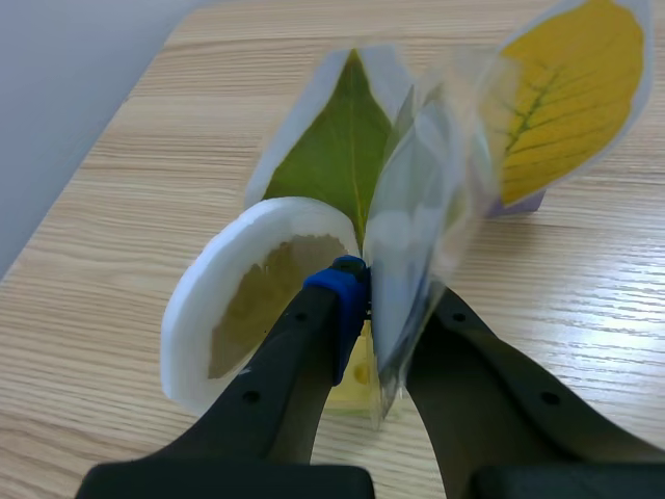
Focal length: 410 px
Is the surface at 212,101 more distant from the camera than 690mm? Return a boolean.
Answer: False
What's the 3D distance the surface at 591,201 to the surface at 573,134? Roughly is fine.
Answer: 65mm.
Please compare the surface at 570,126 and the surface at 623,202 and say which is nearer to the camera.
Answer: The surface at 570,126.
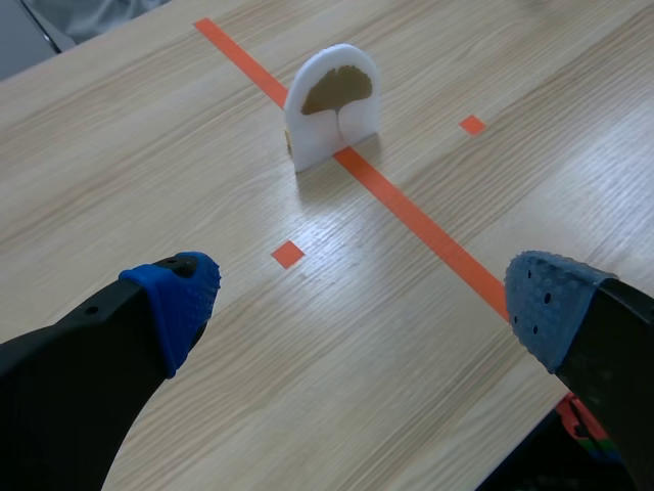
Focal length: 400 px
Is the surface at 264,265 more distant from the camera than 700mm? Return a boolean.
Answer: False
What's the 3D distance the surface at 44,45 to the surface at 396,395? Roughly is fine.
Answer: 756mm.
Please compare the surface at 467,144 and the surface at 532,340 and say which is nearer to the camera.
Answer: The surface at 532,340.
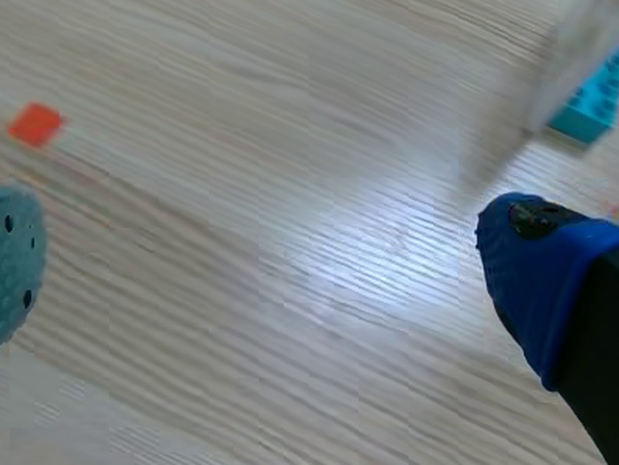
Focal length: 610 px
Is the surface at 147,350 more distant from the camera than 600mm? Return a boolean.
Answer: False
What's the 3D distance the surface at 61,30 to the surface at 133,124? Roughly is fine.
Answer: 66mm.
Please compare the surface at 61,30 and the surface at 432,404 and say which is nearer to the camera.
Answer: The surface at 432,404.
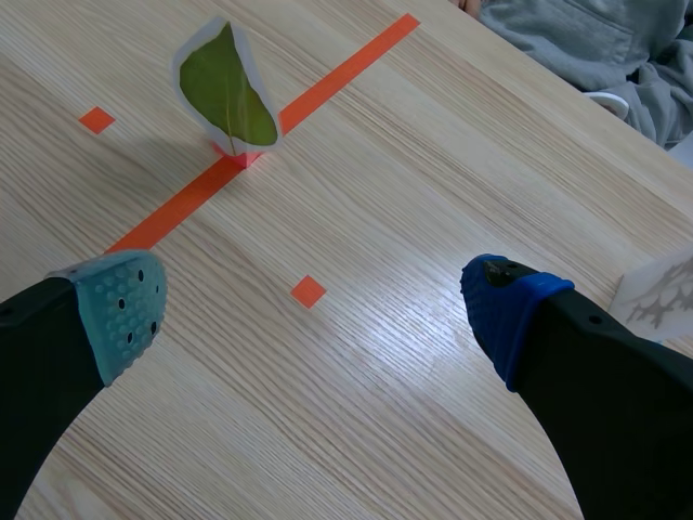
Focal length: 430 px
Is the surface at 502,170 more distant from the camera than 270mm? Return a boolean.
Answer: True
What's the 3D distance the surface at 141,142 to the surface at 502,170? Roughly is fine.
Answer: 320mm.
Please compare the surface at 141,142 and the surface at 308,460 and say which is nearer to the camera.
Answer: The surface at 308,460.
